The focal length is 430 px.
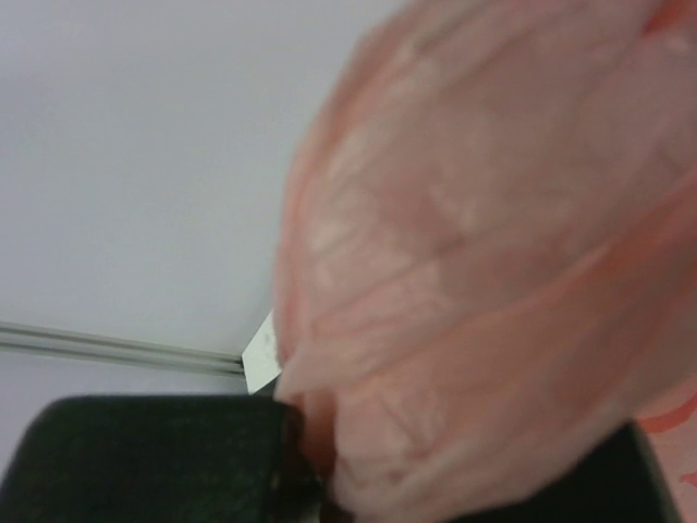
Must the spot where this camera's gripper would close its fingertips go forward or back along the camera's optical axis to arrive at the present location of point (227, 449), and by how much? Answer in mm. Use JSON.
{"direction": "back", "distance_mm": 118}

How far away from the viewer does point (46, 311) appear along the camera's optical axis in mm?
624

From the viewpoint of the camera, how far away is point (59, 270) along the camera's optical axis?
1.939 ft

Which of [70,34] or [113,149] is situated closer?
[70,34]

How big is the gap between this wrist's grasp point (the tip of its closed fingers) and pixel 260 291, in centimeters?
60.8

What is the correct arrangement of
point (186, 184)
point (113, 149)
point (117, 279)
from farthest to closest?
point (117, 279) > point (186, 184) > point (113, 149)

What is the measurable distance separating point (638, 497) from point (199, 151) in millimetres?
586

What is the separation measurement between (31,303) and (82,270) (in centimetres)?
9.2

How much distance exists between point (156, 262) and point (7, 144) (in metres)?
0.226

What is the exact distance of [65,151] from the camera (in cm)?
49.9

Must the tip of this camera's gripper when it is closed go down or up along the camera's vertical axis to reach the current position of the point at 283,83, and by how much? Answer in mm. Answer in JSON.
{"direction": "up", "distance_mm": 242}

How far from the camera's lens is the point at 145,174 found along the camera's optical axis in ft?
1.789

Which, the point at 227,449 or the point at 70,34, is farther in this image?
the point at 70,34

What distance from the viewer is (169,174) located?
0.555 metres

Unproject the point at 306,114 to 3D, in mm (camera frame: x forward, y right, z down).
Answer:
(564, -64, -196)

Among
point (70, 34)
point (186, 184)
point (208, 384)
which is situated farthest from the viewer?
point (208, 384)

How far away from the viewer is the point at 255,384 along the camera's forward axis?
720 mm

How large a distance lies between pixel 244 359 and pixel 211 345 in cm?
6.5

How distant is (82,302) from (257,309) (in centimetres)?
26.8

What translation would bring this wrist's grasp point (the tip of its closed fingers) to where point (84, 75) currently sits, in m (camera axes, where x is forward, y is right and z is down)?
(0.309, -0.292, -0.222)

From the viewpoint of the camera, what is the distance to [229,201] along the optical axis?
23.87 inches

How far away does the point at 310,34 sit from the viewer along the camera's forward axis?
50.4 cm

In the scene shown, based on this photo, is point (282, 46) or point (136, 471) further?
point (282, 46)

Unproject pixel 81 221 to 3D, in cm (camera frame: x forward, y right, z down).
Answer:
(55.7, -36.1, -5.5)

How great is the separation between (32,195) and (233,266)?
10.83 inches

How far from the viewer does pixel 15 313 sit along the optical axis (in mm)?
610

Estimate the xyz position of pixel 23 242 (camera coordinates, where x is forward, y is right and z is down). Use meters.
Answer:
(0.549, -0.431, -0.027)
